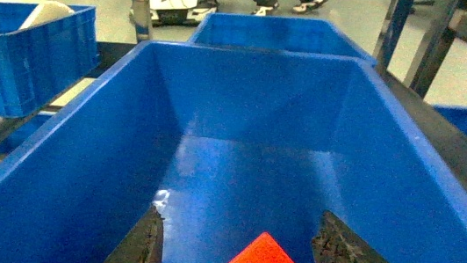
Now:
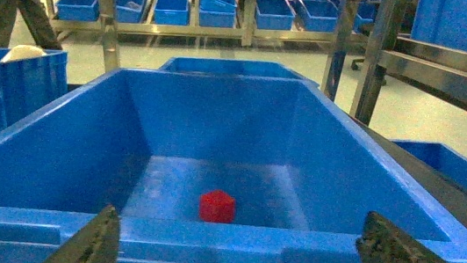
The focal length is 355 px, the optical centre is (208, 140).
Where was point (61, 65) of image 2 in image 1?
[90, 22]
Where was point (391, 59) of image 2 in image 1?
[465, 20]
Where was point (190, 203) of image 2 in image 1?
[222, 199]
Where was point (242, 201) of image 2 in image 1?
[279, 199]
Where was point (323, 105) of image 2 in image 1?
[384, 104]
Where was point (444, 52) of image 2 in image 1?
out of view
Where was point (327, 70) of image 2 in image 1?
[384, 31]
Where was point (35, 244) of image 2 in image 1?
out of view
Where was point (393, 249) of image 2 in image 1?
on the gripper
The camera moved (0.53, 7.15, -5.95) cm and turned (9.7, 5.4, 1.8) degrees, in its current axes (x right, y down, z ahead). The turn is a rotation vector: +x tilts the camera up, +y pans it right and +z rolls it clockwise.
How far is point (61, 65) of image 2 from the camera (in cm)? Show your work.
In image 1: (90, 22)
Lens distortion: small
With the camera's turn undone = (90, 22) rotated by (-9.7, -5.4, -1.8) degrees = (54, 87)
Disparity in y = 87 - 65 = 22 px
Pixels from centre = 87 - 140 = -53 px
Depth = (focal length × move down - pixels from centre × move ahead) / disparity = (355 × 7.15 - (-53) × (-5.95)) / 22 = (2538.25 - 315.35) / 22 = 2222.9 / 22 = 101.0 cm
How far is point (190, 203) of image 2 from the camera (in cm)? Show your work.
In image 1: (222, 199)
Lens distortion: small
With the camera's turn undone = (222, 199) rotated by (-9.7, -5.4, -1.8) degrees = (191, 263)
Disparity in y = 263 - 203 = 60 px
Pixels from centre = 263 - 140 = 123 px
Depth = (focal length × move down - pixels from centre × move ahead) / disparity = (355 × 7.15 - 123 × (-5.95)) / 60 = (2538.25 - (-731.85)) / 60 = 3270.1 / 60 = 54.5 cm
